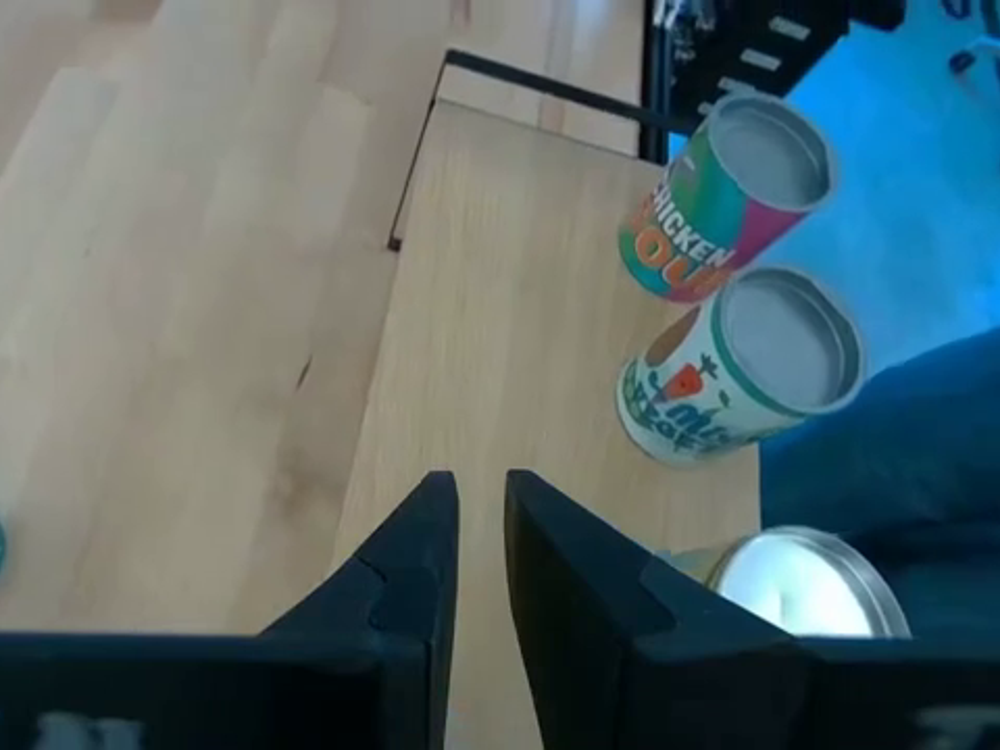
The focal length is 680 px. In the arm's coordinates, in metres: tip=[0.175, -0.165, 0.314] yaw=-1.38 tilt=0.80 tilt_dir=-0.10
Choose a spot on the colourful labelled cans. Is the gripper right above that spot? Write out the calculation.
Colourful labelled cans: at (742, 365)
Where the gripper would land: (273, 628)
Error right in the picture ≈ 0.143 m
Error up in the picture ≈ 0.080 m
Picture right, in the arm's axes = (cos(yaw), sin(yaw)) = (cos(-1.38), sin(-1.38)) = (0.190, -0.982)
Picture up, in the arm's axes = (-sin(yaw), cos(yaw)) = (0.982, 0.190)
Move = error right × picture right + error up × picture up = 0.143 × (0.190, -0.982) + 0.080 × (0.982, 0.190) = (0.106, -0.125) m
New position = tip + move = (0.175, -0.165) + (0.106, -0.125) = (0.281, -0.290) m
Distance to move = √(0.106² + (-0.125)²) = 0.164 m
Lined up (within 0.02 m)? 0.164 ≥ 0.02, so no
